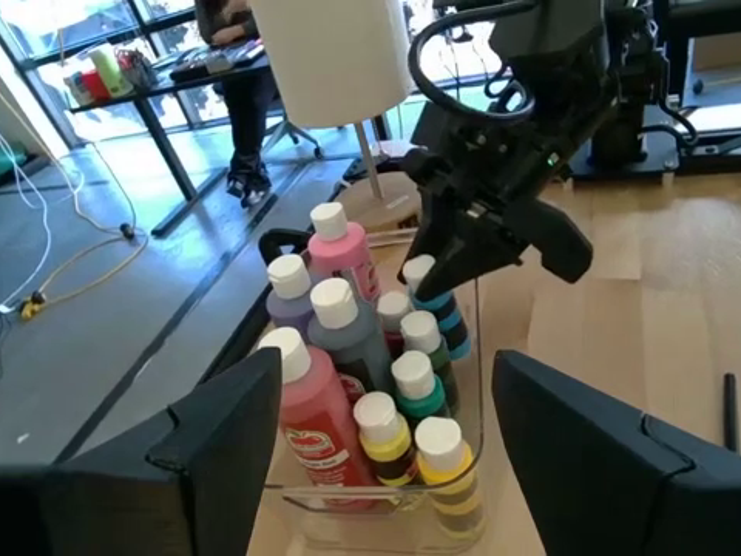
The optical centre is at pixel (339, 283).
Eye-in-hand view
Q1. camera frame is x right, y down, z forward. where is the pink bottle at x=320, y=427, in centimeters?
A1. (-1.2, 9.0, 31.2)

